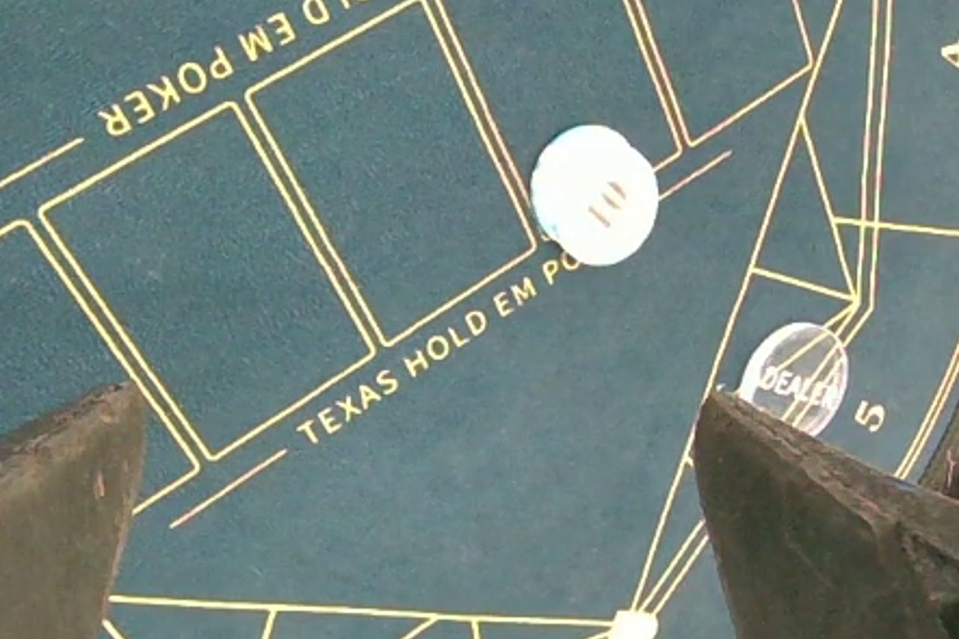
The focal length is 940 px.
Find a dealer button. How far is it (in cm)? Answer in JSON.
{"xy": [795, 377], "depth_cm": 36.3}
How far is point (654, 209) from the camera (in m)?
0.321
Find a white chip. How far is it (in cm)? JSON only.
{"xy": [598, 196], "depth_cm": 31.0}
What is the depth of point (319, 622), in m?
0.309
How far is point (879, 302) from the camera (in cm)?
37.8
